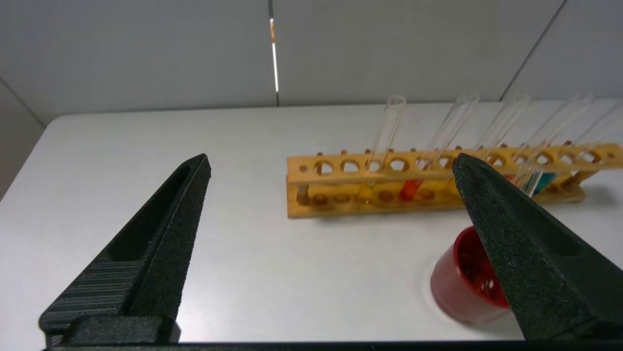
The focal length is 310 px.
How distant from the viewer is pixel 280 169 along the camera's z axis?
18.51 inches

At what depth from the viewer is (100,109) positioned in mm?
536

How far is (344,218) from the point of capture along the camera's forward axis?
16.57 inches

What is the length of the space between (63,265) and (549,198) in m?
0.64

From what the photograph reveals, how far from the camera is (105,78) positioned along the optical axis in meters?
0.49

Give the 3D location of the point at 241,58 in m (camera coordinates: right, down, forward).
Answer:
(-0.103, -0.176, 0.480)

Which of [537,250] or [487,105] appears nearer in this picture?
[537,250]

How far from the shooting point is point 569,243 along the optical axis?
0.08 metres

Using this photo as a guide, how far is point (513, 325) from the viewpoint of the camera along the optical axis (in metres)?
0.34

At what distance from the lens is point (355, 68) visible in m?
0.51

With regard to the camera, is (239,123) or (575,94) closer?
(239,123)

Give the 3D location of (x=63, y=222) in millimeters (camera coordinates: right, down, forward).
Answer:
(-328, 65, 416)

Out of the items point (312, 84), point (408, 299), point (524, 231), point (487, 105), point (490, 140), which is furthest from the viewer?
point (487, 105)

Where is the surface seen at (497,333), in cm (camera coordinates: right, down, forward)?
(20.6, 17.4, 33.9)

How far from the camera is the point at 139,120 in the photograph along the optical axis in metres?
0.53

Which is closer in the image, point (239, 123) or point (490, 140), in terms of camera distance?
point (490, 140)

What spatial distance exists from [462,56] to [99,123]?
0.61 m

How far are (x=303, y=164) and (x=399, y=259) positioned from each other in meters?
0.17

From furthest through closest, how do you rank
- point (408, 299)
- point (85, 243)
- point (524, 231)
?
point (85, 243) → point (408, 299) → point (524, 231)

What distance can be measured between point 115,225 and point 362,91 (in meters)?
0.43

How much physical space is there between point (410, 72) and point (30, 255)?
1.948 feet

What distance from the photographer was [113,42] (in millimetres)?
444

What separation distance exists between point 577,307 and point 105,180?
0.53 meters
